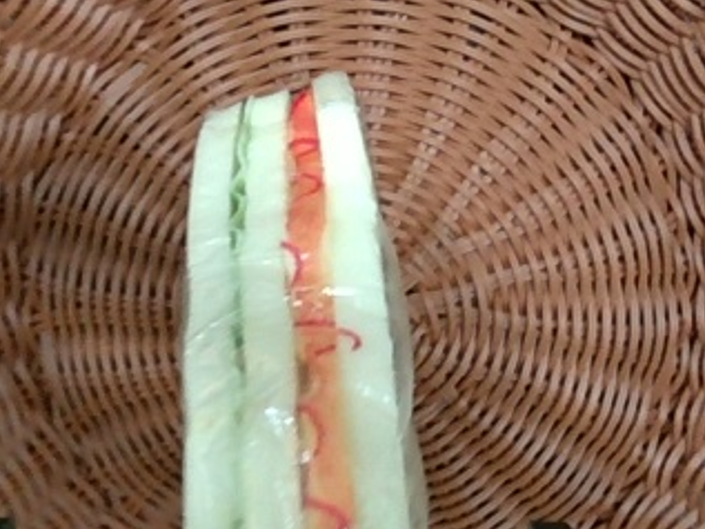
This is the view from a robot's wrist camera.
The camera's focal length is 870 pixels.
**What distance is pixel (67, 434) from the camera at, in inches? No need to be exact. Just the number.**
11

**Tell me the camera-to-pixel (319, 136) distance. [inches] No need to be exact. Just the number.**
9

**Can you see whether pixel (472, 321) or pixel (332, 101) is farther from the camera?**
pixel (472, 321)

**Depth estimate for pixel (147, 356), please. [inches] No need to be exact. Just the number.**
11

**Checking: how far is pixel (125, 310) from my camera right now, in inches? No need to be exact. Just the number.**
11

